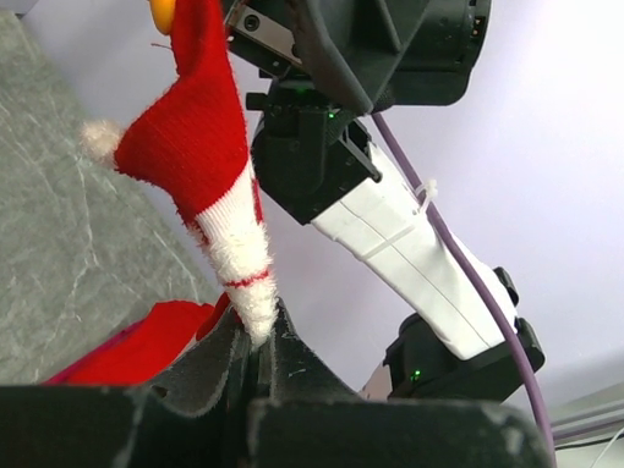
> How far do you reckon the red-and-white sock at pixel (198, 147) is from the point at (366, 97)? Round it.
8 cm.
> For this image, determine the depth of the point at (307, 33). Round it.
12 cm.
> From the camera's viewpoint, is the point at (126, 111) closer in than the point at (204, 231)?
No.
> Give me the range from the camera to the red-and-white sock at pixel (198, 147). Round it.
9 cm.
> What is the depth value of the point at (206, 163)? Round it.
9 cm.
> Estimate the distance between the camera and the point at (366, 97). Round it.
15 cm.
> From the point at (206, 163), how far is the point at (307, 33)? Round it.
5 cm.
